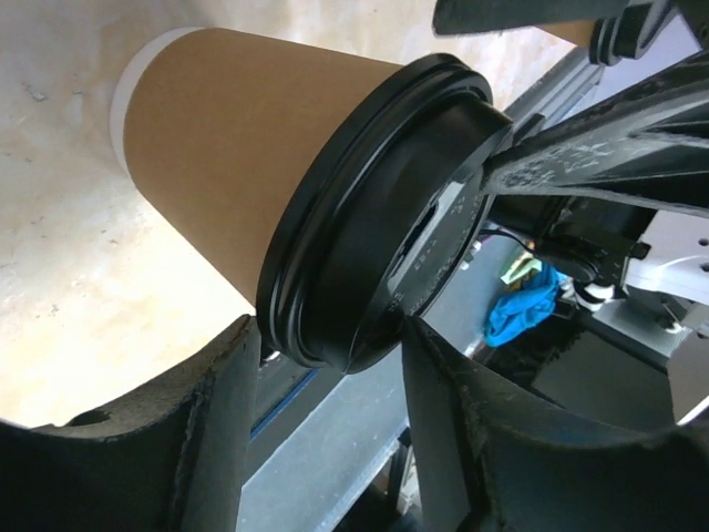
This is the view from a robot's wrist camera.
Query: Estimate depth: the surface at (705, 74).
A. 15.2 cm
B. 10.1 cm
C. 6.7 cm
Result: B
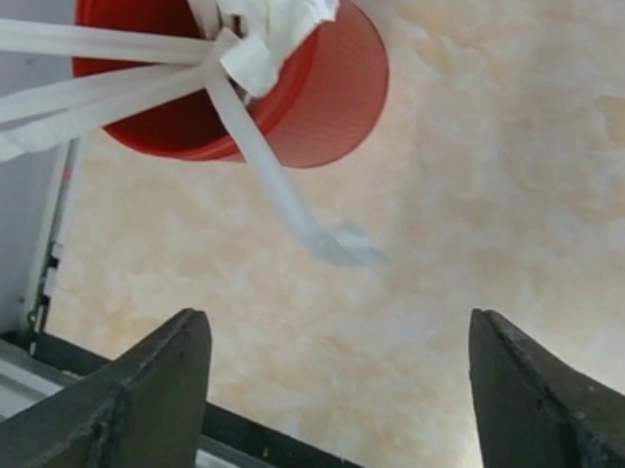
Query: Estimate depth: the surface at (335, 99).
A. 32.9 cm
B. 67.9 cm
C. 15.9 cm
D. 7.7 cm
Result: A
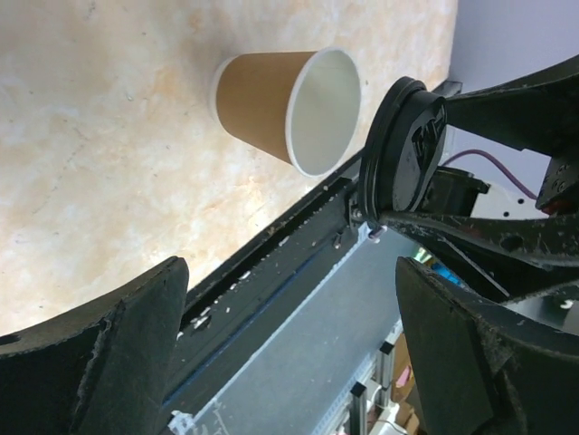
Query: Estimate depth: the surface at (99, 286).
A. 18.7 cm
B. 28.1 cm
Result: B
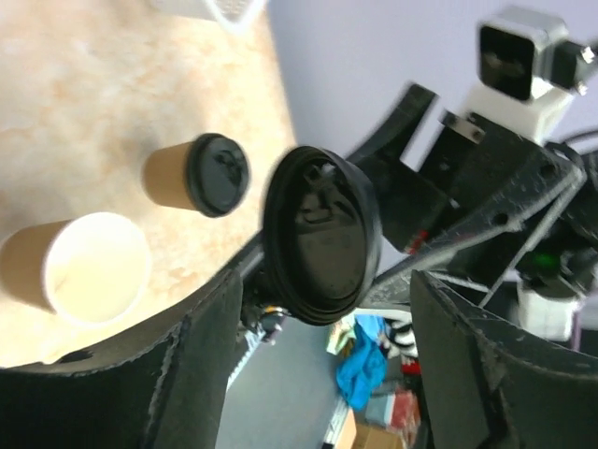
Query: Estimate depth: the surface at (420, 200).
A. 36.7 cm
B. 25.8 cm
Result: B
